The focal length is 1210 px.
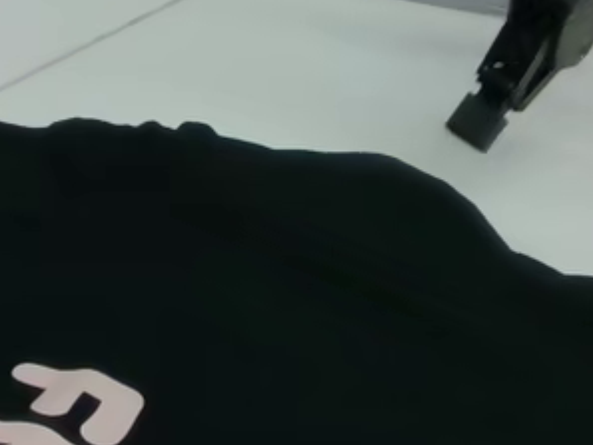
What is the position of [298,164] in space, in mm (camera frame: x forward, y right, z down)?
(561, 1, -27)

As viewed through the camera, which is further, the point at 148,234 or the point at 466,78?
the point at 466,78

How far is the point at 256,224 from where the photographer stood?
1.645 feet

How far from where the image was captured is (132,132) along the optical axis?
1.867 ft

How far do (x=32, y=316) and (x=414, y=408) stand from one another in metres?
0.13

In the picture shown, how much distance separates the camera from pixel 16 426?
14.30 inches

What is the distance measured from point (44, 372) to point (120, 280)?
67 mm

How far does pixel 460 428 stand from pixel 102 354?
118 millimetres

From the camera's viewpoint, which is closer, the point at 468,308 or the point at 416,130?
the point at 468,308

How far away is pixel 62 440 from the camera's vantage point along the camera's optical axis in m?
0.36

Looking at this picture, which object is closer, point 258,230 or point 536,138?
point 258,230

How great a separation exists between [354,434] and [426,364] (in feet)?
0.17

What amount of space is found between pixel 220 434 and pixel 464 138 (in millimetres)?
283

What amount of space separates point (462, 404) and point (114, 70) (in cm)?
33.4

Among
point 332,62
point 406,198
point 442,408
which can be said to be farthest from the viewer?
point 332,62

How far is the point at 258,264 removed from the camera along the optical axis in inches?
18.65

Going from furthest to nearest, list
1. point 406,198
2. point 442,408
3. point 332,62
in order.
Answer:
point 332,62, point 406,198, point 442,408

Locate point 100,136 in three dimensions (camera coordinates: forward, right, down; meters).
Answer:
(0.562, -0.091, -0.040)

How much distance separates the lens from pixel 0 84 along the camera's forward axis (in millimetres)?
618

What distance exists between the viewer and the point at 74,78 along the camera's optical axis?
646 millimetres

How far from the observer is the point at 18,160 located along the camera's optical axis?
0.53m

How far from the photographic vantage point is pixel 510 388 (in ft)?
1.38

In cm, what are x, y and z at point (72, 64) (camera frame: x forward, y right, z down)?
(66.4, -12.3, -8.8)
